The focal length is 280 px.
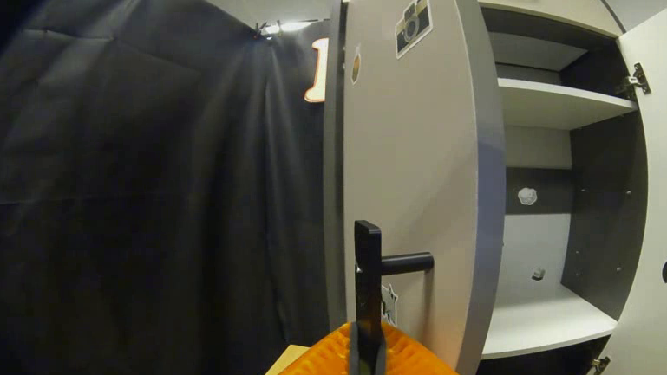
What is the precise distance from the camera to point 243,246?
89.6 centimetres

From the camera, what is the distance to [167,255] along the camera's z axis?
64.1 centimetres

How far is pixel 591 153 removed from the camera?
33.8cm

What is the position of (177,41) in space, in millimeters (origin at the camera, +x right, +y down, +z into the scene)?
(-514, -532, 664)

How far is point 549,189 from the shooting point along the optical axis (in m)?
0.451

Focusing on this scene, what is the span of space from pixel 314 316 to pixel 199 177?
2.260 feet

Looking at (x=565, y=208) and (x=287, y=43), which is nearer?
(x=565, y=208)

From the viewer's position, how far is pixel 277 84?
0.966 m

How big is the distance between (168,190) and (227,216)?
0.238 metres

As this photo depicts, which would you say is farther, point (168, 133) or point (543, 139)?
point (168, 133)

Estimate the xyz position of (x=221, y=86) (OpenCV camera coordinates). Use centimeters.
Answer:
(-39.8, -40.2, 85.7)

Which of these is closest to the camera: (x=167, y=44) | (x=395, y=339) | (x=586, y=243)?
(x=395, y=339)

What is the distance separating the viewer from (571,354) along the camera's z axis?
0.931 ft

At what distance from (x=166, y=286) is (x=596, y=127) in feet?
3.478

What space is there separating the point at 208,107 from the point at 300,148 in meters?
0.355

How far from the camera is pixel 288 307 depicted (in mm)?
957

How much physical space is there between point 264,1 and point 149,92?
82.3cm

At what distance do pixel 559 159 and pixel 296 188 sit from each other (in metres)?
0.780

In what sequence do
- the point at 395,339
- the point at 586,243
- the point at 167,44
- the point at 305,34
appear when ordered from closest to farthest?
the point at 395,339
the point at 586,243
the point at 167,44
the point at 305,34

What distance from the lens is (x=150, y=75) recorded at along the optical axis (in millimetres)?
602

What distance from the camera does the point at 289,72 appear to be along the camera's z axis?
957mm

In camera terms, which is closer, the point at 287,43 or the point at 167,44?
the point at 167,44

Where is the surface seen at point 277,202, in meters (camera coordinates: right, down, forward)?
(-0.194, 0.057, 0.951)
